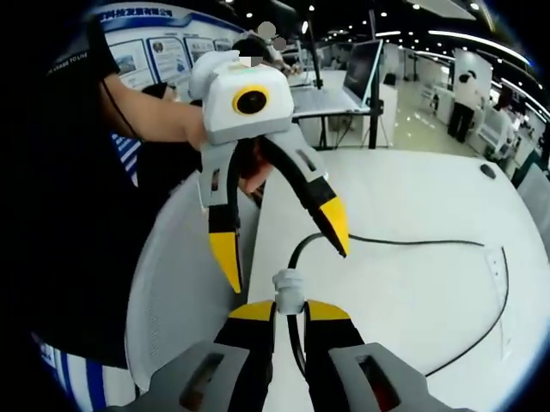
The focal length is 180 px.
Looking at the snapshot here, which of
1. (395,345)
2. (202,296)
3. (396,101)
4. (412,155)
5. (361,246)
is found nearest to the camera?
(395,345)

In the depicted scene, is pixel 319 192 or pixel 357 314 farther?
pixel 357 314

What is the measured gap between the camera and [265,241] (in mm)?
380

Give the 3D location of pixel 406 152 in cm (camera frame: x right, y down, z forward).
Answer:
(45.0, -22.4, 52.3)

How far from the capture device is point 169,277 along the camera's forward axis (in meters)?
0.246

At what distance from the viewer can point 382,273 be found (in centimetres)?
29.0

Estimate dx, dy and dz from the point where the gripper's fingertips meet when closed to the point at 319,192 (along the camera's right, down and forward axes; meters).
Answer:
(0.024, -0.078, 0.015)

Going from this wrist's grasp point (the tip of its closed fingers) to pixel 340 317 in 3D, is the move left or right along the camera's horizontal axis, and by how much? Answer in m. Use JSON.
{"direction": "right", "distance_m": 0.025}

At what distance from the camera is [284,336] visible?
0.818 feet

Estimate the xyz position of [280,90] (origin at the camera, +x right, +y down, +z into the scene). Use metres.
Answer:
(-0.002, -0.093, 0.114)

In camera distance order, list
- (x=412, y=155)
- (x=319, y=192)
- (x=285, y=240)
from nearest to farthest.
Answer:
(x=319, y=192)
(x=285, y=240)
(x=412, y=155)

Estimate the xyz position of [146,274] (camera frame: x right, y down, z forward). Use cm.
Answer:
(-21.3, 9.4, 21.3)

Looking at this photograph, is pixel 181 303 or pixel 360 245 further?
pixel 360 245

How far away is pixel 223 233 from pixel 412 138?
3006 millimetres

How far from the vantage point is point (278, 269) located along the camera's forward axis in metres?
0.333

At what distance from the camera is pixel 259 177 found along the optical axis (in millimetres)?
192

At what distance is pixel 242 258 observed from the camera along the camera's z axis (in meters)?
0.380

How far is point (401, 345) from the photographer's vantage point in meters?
0.193

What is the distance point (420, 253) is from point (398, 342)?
0.188 m

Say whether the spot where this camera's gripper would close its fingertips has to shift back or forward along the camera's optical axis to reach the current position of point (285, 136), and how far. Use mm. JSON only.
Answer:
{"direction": "forward", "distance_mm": 34}

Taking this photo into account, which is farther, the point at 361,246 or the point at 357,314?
the point at 361,246

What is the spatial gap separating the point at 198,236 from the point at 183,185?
10.3 cm

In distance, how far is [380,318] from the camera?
238 mm

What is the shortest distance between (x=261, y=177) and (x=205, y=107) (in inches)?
3.80

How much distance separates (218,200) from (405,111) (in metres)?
4.348

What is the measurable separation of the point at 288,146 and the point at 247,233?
290 millimetres

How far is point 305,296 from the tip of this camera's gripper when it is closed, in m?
0.188
